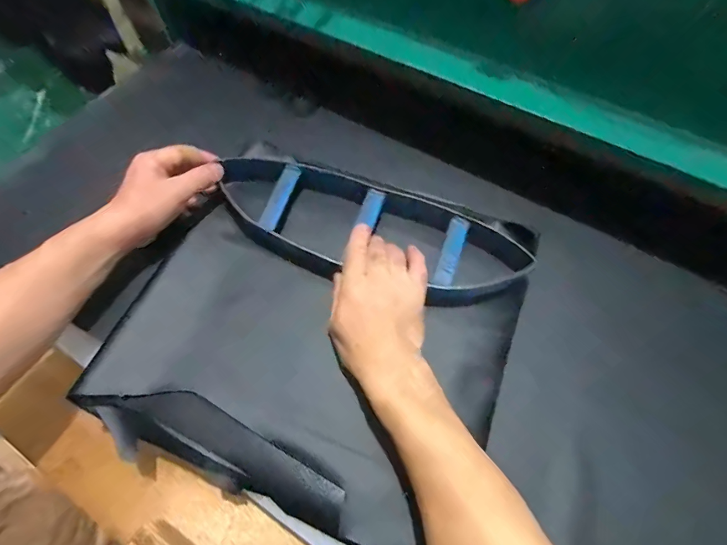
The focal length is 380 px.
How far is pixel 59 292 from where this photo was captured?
336mm

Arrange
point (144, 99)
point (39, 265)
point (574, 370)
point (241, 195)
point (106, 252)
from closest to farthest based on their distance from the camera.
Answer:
1. point (39, 265)
2. point (106, 252)
3. point (574, 370)
4. point (241, 195)
5. point (144, 99)

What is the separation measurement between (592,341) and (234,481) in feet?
1.25

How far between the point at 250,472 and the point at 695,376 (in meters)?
0.42

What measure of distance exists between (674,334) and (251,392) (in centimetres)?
41.2

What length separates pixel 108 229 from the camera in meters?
0.36

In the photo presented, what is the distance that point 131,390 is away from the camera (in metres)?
0.34

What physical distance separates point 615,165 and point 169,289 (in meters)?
0.47

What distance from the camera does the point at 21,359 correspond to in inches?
12.81

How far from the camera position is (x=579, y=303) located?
0.42m

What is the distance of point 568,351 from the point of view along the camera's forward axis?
16.28 inches

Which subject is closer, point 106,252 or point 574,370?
point 106,252

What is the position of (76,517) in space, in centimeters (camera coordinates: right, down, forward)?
(-64.1, 54.7, 85.7)

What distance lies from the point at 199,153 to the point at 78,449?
13.13 inches

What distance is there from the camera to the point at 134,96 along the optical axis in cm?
51.9

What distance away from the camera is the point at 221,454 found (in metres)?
0.35

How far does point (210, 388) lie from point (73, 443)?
0.17m

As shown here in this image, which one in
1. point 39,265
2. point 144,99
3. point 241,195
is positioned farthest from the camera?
point 144,99

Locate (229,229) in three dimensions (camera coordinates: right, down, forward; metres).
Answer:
(-0.148, -0.048, 0.425)

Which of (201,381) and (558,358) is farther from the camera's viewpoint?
(558,358)

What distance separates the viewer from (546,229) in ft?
1.46

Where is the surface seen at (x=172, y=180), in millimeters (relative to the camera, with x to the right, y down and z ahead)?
(-196, -94, 394)

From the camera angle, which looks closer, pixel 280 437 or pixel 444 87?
pixel 280 437
